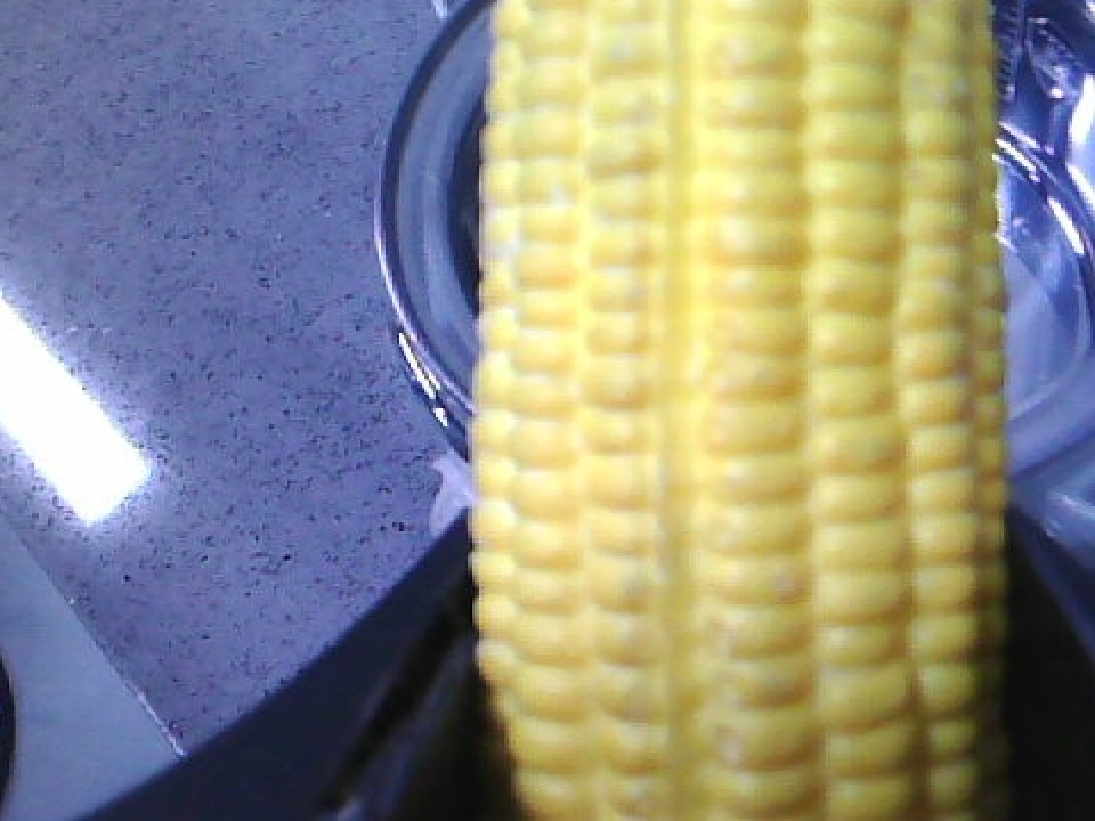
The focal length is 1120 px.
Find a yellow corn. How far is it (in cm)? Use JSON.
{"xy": [737, 448], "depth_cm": 7.8}
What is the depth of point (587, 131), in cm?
8.3
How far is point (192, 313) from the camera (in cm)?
47.5
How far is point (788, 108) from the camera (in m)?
0.081
